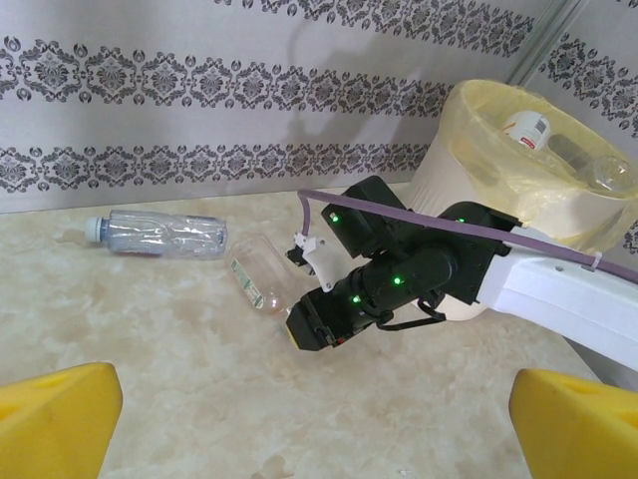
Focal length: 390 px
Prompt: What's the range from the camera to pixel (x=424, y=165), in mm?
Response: Its depth is about 577 mm.

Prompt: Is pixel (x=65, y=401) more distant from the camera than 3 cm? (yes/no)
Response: yes

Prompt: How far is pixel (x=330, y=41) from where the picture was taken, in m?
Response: The camera is 0.548 m from pixel (x=330, y=41).

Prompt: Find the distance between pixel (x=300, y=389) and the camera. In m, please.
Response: Its depth is about 0.489 m.

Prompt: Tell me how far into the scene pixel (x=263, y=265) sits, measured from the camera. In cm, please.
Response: Around 60.4 cm.

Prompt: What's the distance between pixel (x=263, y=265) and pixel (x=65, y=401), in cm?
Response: It comes to 53.0 cm.

